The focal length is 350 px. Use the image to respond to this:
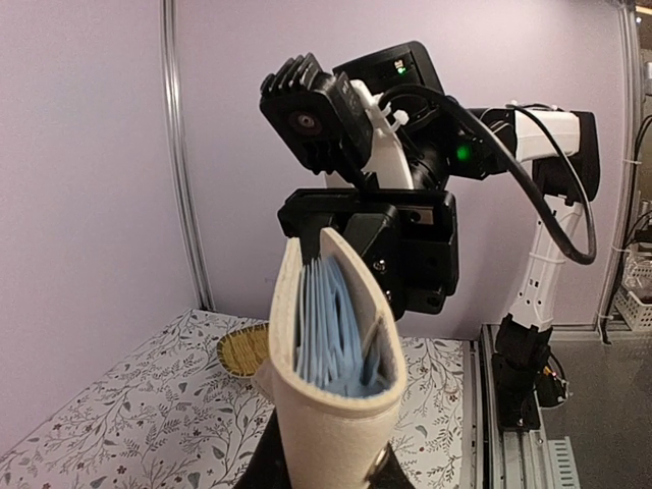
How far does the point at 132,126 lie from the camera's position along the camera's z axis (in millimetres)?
683

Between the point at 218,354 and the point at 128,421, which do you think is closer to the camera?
the point at 128,421

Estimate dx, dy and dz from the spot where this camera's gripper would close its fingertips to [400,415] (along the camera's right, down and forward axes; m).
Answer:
(0.125, 0.229, 0.406)

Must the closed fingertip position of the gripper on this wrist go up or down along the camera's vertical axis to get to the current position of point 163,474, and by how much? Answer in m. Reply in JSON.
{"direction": "down", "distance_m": 0.293}

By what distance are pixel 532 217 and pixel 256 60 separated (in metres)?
0.67

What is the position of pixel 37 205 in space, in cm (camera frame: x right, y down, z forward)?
(-51.0, -6.2, 47.3)

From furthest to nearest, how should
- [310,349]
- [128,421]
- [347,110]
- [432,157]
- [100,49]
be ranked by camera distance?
[100,49]
[128,421]
[432,157]
[347,110]
[310,349]

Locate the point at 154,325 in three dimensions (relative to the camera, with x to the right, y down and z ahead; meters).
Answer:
(-0.416, 0.211, 0.773)

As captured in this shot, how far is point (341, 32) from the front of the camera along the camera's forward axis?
2.020ft

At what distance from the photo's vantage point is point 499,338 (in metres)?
0.48

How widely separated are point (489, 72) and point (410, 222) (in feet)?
1.83

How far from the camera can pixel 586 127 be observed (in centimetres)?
33.5

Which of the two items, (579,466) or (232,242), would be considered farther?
(232,242)

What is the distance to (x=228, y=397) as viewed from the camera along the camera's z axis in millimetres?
566

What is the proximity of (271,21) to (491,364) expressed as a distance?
838 mm

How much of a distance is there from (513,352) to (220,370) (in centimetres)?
53.6

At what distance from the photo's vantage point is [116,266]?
66.5 centimetres

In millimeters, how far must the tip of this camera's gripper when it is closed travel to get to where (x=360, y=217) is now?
99

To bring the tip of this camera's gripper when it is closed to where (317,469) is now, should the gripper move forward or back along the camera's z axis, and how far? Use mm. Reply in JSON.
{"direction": "back", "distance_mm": 41}

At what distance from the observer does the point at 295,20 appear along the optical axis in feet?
2.08

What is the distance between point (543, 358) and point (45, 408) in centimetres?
87.7

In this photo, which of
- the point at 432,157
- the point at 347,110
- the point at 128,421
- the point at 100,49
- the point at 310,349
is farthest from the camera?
the point at 100,49

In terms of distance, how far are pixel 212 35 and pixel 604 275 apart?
3.442 ft

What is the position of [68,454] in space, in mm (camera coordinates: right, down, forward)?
(-423, 358, 393)

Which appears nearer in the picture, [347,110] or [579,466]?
[347,110]

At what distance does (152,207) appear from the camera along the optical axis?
2.511 ft

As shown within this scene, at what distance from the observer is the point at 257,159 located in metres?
0.77
